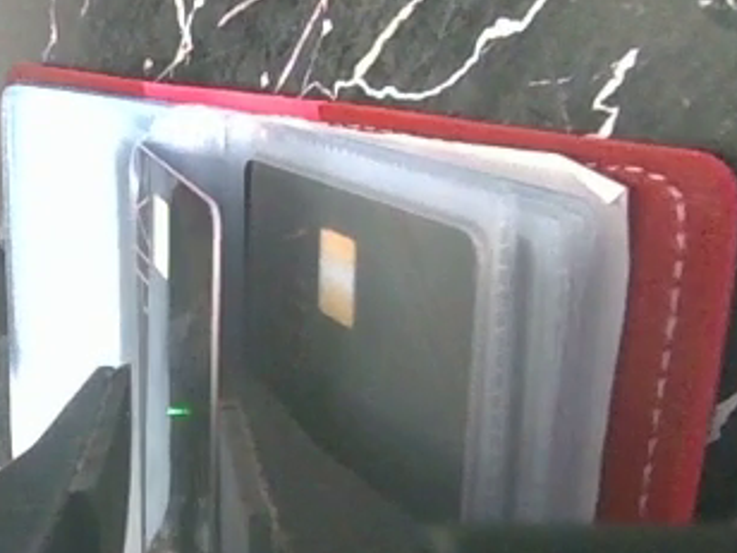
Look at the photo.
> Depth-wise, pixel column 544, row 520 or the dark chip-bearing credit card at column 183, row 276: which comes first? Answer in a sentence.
Depth-wise, of pixel column 544, row 520 and the dark chip-bearing credit card at column 183, row 276, the nearer is pixel column 544, row 520.
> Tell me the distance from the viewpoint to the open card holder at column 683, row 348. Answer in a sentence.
Seen from the camera, the open card holder at column 683, row 348 lies at a depth of 10.2 cm.
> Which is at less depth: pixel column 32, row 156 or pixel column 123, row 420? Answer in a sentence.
In the comparison between pixel column 32, row 156 and pixel column 123, row 420, the closer to the camera is pixel column 123, row 420.
